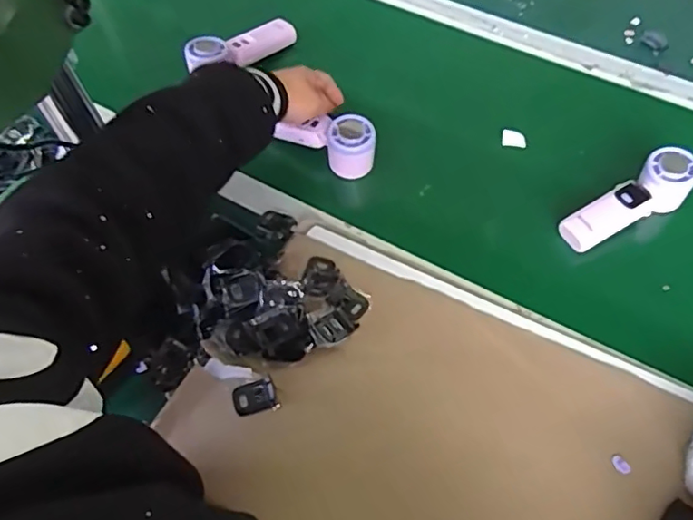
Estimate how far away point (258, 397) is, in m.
0.53
